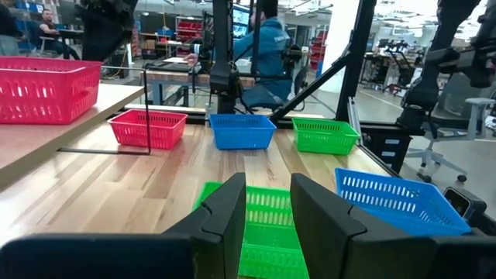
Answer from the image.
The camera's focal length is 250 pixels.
> Would a 0.4 meters advance of the TCP along its approach vector fall short of the tilted green basket located at column 266, row 225? (Y/N)
N
> For the gripper to line up with the tilted green basket located at column 266, row 225, what vertical move in the gripper's frame is needed? (in metres) Number only. Use signs: + is down.
+0.183
